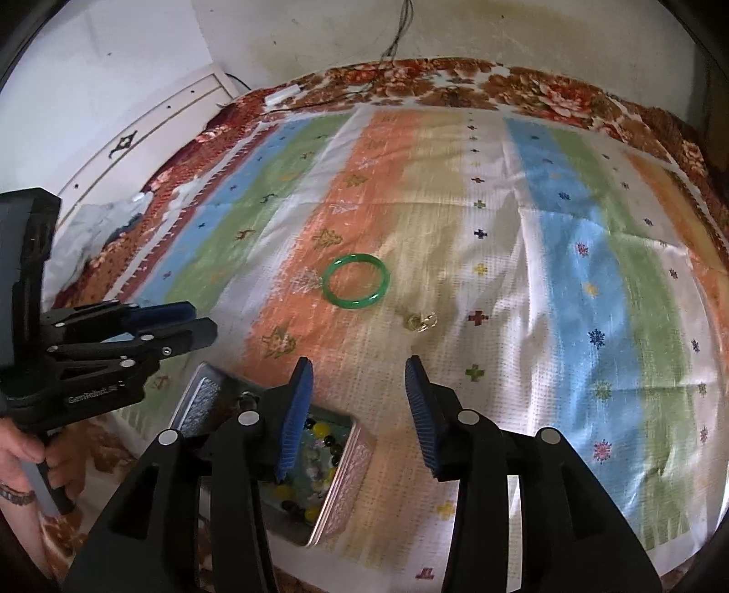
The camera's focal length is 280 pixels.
The tin @ 346,475 or the spot at pixel 411,252, which one's closer? Answer: The tin @ 346,475
depth of the spot at pixel 408,137 relative to the spot at pixel 505,235, how much more
(Unit: cm) Answer: 18.9 centimeters
For this image, is the spot at pixel 198,117 less than 50 centimeters away from the camera? Answer yes or no. Answer: No
Does the camera see the spot at pixel 517,131 from a shorter distance than the spot at pixel 516,232? Answer yes or no. Answer: No
Measure the straight-line distance from the tin @ 346,475 to the spot at pixel 198,117. (Unit: cm) Answer: 130.3 centimeters
What's the straight distance from the spot at pixel 505,235 over to the spot at pixel 411,252, in cm? Answer: 11.9 centimeters
How far is the spot at pixel 499,290 from where the picture was taken, in cm? Answer: 26.2 centimeters
